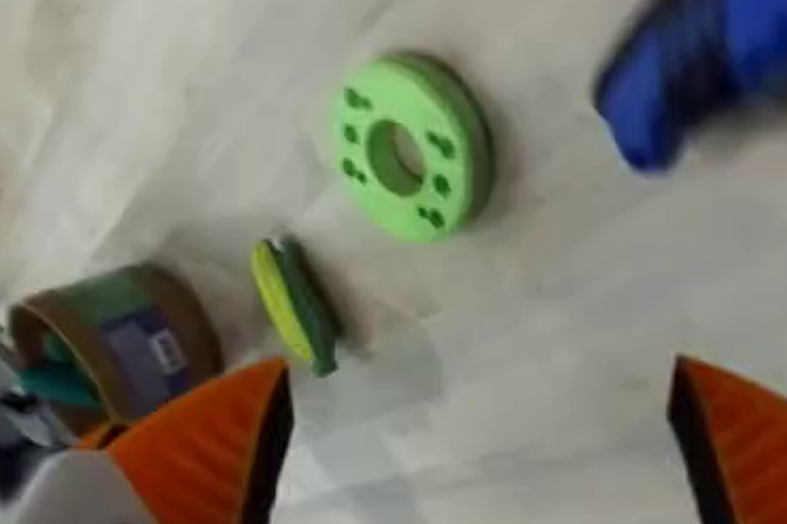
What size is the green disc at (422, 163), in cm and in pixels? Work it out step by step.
Physical size ≈ 8.6 cm
Edges: (363, 66), (461, 225)
Size in the image = sqrt((461 - 363)^2 + (225 - 66)^2) = 187 px
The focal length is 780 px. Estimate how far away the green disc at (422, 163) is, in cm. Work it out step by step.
Distance = focal length * physical size / size in the image = 780 * 8.6 / 187 = 35.9 cm
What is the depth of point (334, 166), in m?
0.436
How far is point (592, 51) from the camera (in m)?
0.308
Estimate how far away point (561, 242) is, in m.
0.365
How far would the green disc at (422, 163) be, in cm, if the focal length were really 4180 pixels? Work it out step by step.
Distance = focal length * physical size / size in the image = 4180 * 8.6 / 187 = 192.2 cm
